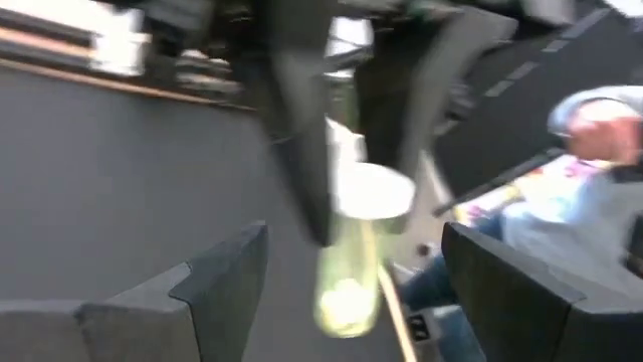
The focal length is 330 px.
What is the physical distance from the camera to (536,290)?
0.064m

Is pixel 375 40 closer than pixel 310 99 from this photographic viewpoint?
No

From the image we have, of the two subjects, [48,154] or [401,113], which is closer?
[401,113]

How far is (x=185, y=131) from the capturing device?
0.490 meters

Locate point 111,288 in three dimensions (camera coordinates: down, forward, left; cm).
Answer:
(11.2, 34.8, 23.0)

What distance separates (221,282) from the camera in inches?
2.83

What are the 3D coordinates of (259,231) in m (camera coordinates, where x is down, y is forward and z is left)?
(0.014, 0.098, 0.020)

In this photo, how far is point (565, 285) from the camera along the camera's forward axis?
0.208 feet

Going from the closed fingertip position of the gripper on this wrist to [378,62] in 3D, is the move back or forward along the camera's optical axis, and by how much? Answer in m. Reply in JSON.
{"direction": "forward", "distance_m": 0.022}

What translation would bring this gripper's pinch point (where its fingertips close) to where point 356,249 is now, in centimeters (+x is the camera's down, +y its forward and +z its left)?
(0.5, 1.0, -0.2)

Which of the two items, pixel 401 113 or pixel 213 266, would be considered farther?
pixel 401 113

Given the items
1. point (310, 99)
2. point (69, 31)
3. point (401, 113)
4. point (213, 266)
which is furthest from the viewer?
point (69, 31)

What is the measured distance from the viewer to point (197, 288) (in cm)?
6.5

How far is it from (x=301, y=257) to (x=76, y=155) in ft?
1.058

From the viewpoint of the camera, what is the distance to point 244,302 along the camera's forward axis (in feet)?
0.282

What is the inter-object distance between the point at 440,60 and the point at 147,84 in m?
0.490

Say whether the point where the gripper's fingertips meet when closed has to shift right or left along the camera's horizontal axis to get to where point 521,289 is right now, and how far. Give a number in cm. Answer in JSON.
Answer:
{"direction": "right", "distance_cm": 3.2}

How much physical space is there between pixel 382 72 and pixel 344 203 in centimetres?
5.7

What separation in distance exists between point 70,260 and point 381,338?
1.389ft

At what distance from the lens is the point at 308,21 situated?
0.089 meters

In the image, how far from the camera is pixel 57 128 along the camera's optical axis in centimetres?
39.4

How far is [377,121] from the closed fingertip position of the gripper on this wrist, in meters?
0.049

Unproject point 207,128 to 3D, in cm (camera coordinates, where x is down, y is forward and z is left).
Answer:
(-8.9, 51.5, 18.5)

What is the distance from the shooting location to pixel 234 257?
80mm

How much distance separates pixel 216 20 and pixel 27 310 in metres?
0.086

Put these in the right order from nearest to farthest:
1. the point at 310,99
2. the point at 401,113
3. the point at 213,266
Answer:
the point at 213,266
the point at 310,99
the point at 401,113
